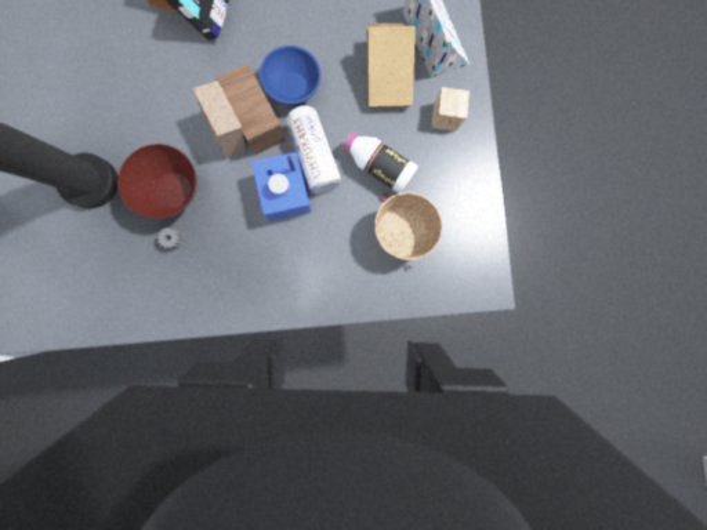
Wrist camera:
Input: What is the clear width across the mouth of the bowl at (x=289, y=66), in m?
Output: approx. 0.094 metres
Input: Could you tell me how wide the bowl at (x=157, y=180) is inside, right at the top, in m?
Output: approx. 0.115 metres
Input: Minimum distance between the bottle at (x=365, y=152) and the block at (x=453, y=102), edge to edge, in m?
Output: approx. 0.090 metres
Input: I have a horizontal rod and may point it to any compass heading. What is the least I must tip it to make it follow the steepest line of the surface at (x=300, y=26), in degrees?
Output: approx. 0 degrees
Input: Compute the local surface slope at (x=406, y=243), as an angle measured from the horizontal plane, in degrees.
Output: approx. 0 degrees
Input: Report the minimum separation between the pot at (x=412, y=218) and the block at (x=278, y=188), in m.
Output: approx. 0.108 metres
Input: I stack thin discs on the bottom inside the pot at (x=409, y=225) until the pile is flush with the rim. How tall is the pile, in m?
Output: approx. 0.056 metres
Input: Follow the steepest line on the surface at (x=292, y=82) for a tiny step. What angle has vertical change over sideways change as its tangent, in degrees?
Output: approx. 0 degrees
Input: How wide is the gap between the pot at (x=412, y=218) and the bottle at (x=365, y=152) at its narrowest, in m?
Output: approx. 0.013 metres
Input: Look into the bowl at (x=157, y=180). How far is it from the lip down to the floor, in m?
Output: approx. 0.050 metres
